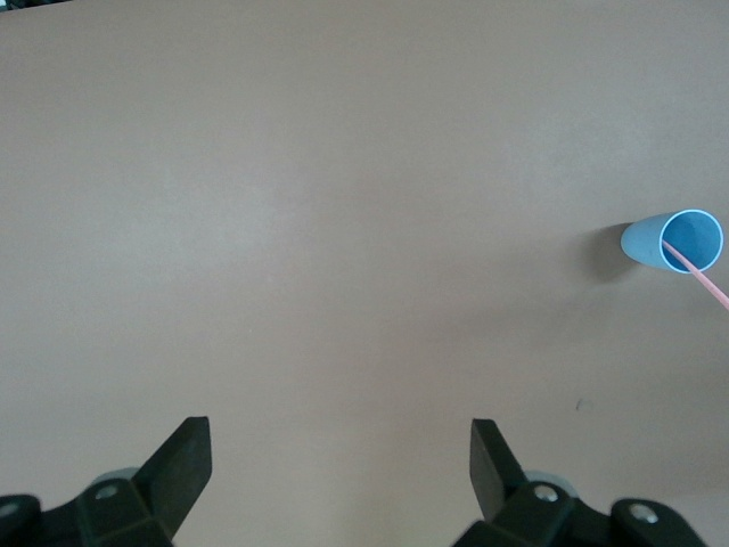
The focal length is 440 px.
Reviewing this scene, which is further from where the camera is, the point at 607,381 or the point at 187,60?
the point at 607,381

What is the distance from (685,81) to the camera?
2.014ft

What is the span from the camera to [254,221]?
0.626 meters

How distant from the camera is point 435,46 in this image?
0.606 m

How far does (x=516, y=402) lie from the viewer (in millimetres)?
654

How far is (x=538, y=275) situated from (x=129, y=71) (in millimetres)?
642

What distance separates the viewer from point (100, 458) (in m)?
0.656

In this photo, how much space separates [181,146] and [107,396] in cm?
38.1

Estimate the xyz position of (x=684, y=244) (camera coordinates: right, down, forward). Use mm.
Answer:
(420, -45, 581)

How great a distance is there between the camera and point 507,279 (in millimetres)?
637

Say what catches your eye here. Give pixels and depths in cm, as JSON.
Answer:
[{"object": "stick", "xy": [697, 272], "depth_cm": 51.8}, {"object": "table", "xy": [338, 439], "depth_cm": 65.7}, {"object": "cup", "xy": [666, 242], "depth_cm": 57.0}]

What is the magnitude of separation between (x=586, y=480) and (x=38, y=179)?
916 mm

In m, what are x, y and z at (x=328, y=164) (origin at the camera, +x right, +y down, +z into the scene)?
(-0.055, -0.160, 0.620)

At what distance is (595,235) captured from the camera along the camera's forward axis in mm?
633

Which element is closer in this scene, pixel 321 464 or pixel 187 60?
pixel 187 60

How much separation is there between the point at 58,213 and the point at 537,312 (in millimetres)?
701

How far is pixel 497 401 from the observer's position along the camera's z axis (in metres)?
0.654
